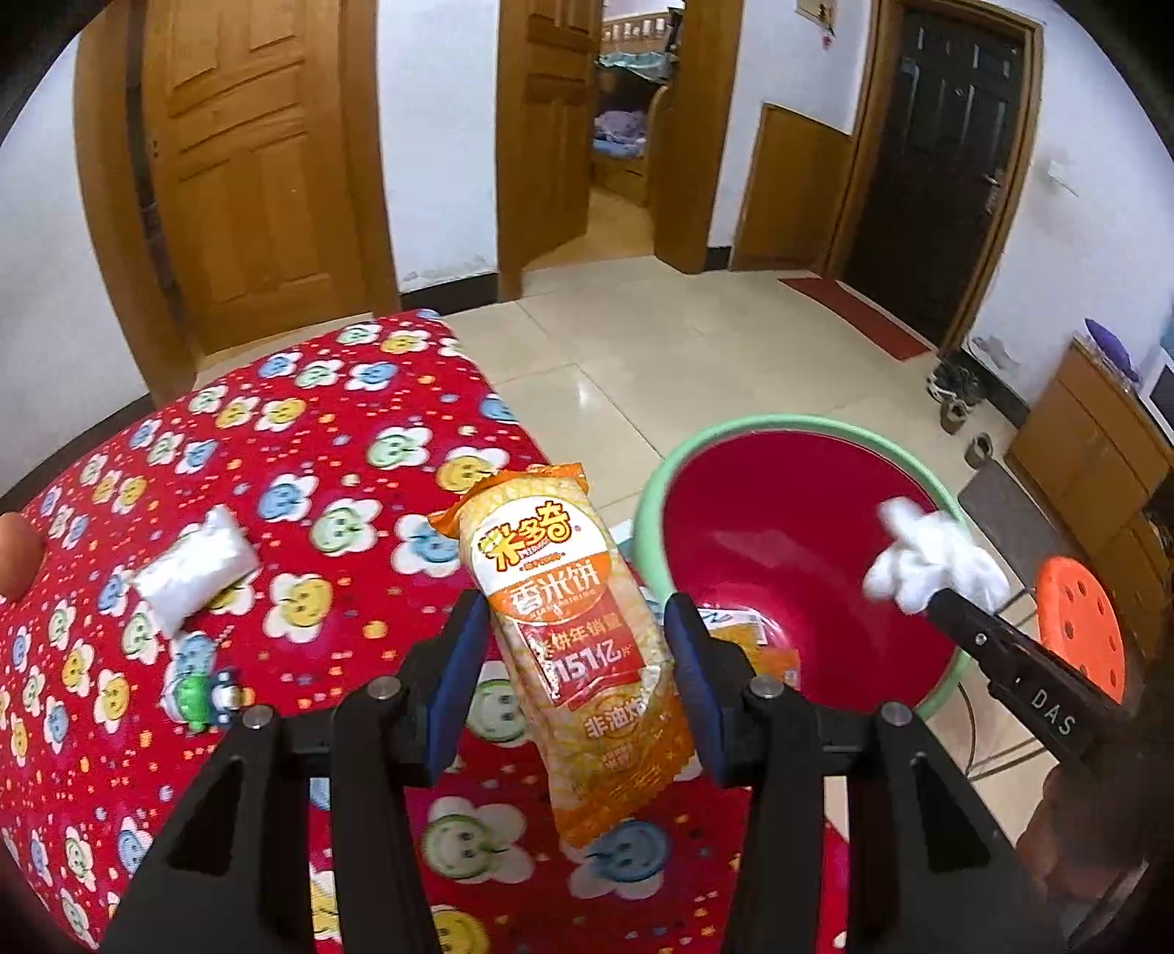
[request] How wide is the orange snack packet, for grasping purposes? Roughly is fine. Use a full sentence.
[reply] The orange snack packet is roughly 38 millimeters across.
[request] what is distance between the sock at column 925, row 558 and the orange snack packet at column 558, row 588
Roughly is fine. Use a full sentence.
[reply] Measured point to point, the sock and the orange snack packet are 166 millimeters apart.
[request] nearer the camera? the sock or the orange snack packet
Use a full sentence.
[reply] Comparing the sock with the orange snack packet, the nearer to the camera is the orange snack packet.
